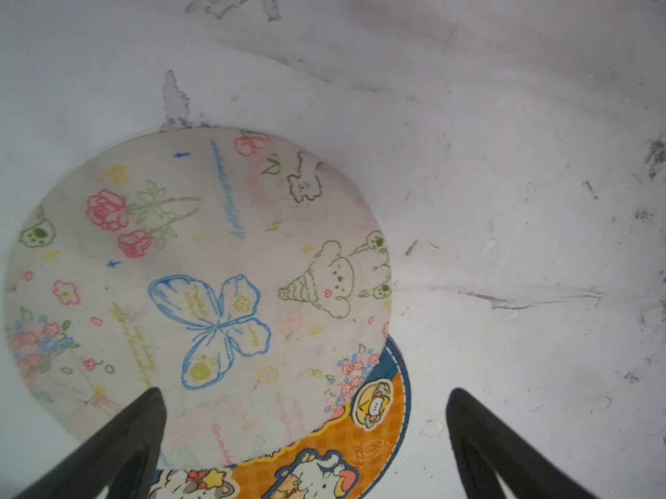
Left or right of the gripper: the rose coaster at column 198, row 276? Tell me briefly.
Left, as far as I can tell.

How far forward until the jaws are level with the rose coaster at column 198, row 276? Tell me briefly.
Roughly 49mm.

